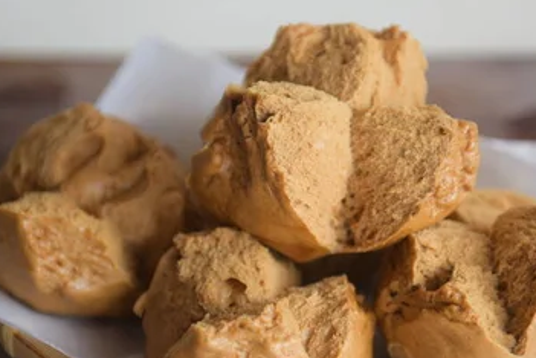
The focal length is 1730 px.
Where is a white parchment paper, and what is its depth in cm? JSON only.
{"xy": [176, 118], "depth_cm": 58.7}
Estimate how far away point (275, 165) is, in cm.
46.6
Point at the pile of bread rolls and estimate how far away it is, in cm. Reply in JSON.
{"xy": [307, 245], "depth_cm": 47.5}
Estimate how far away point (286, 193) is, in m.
0.47
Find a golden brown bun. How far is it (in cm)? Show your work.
Pixel: (330, 169)
Edge pixels: (193, 165), (474, 175)
Size in the image = sqrt((474 - 193)^2 + (175 - 165)^2) = 281 px
True size ≈ 7.7 cm
Depth = focal length * true size / size in the image = 1730 * 7.7 / 281 = 47.4 cm
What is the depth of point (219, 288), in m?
0.47
